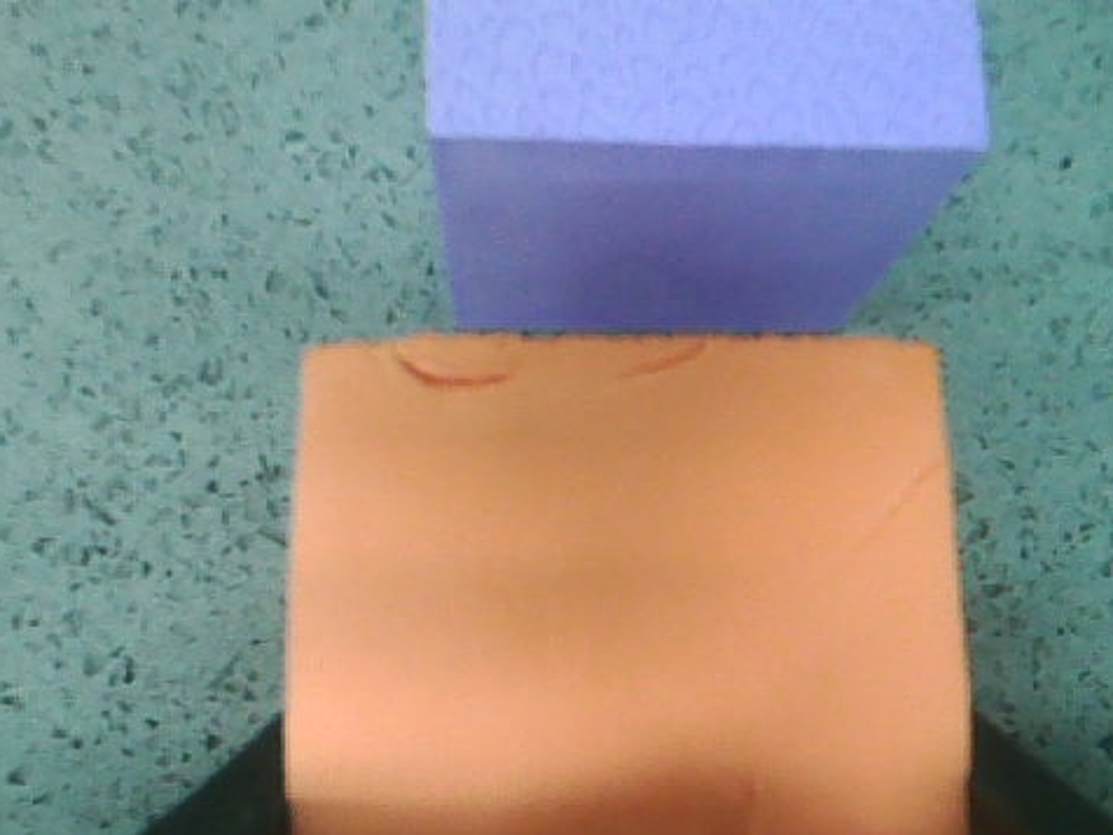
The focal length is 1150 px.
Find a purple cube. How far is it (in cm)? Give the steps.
Position in the image: (660, 164)
Endpoints: (436, 166), (971, 166)
Span in the image = 971 - 436 = 535 px
Real span ≈ 5.6 cm
Depth = focal length · real span / span in the image = 1150 · 5.6 / 535 = 12.0 cm
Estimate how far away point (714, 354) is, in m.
0.100
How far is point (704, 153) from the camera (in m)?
0.117
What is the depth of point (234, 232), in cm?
17.3
